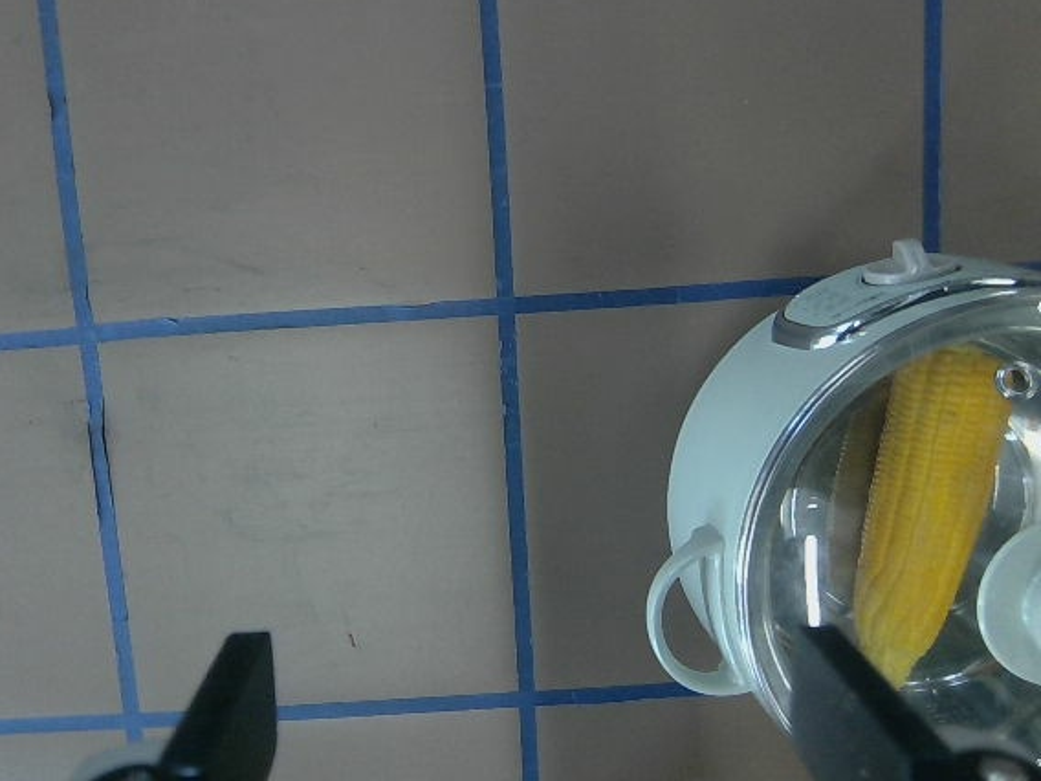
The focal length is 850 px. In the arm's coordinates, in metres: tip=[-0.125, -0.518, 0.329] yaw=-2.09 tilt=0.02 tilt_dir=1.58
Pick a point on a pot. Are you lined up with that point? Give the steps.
Pot: pixel (726, 451)
Going straight down, the gripper lands at: (491, 378)
Offset right in the picture: about 0.104 m
Offset up in the picture: about -0.019 m
Picture right, in the arm's axes = (cos(yaw), sin(yaw)) = (cos(-2.09), sin(-2.09)) = (-0.496, -0.868)
Picture up, in the arm's axes = (-sin(yaw), cos(yaw)) = (0.868, -0.496)
Move = offset right * picture right + offset up * picture up = 0.104 * (-0.496, -0.868) + (-0.019) * (0.868, -0.496) = (-0.068, -0.081) m
Goal = tip + move = (-0.125, -0.518) + (-0.068, -0.081) = (-0.193, -0.599) m
Distance to move = sqrt((-0.068)^2 + (-0.081)^2) = 0.106 m
Lined up (within 0.02 m)? 0.106 >= 0.02, so no
